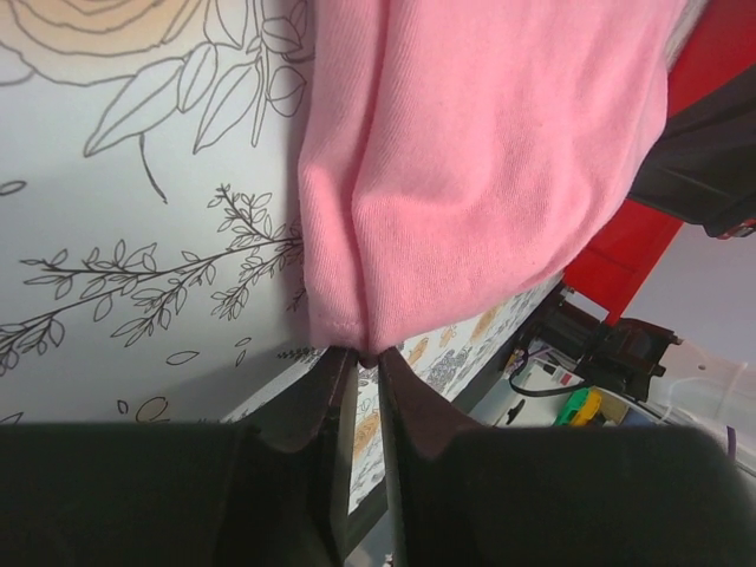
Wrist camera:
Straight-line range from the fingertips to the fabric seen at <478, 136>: 2.9 inches.
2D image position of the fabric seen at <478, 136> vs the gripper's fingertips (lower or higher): Higher.
